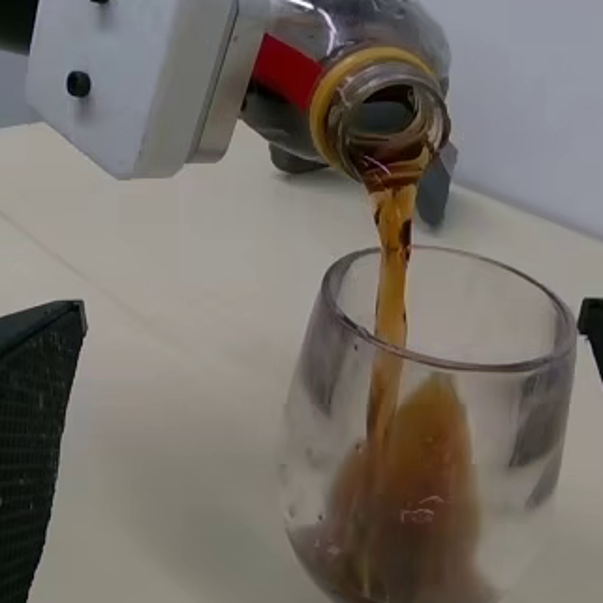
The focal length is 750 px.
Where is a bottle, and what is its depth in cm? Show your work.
Position in the image: (354, 61)
Edge pixels: (258, 61), (446, 90)
Size in the image = √((446 - 258)² + (90 - 61)²) = 190 px
Real size ≈ 4.1 cm
Distance from the camera = focal length × real size / size in the image = 750 × 4.1 / 190 = 16.2 cm
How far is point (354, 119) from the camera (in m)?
0.157
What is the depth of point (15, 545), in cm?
7.7
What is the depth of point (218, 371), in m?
0.422
